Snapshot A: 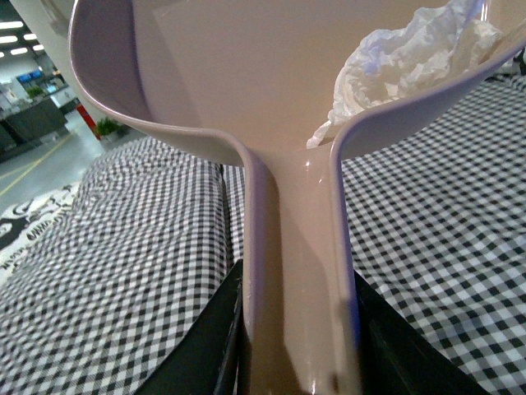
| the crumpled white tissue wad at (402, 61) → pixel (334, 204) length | 8.9 centimeters. |
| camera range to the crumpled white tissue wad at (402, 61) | 14.0 centimeters. |
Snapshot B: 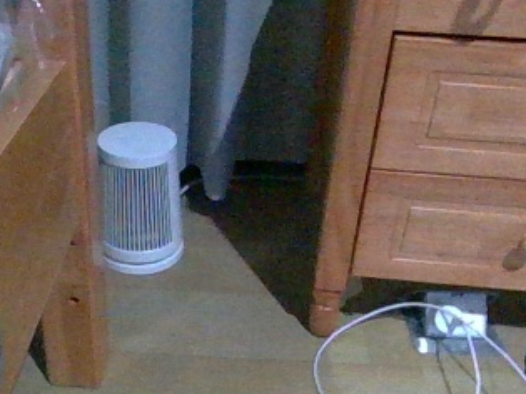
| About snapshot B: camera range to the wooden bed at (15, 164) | 42.3 centimeters. |
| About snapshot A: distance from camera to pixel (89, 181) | 102.0 centimeters. |
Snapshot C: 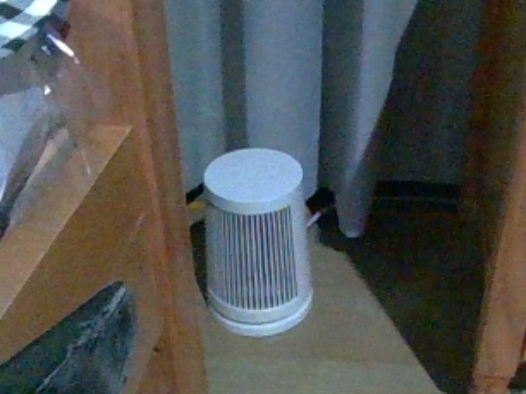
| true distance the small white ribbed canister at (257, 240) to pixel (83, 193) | 44.9 centimeters. |
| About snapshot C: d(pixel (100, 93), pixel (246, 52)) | 44.8 centimeters. |
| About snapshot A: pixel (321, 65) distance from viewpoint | 17.9 centimeters. |
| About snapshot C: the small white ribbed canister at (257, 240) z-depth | 77.5 centimeters. |
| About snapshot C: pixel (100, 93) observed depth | 39.5 centimeters. |
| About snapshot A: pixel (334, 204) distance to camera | 9.0 centimeters. |
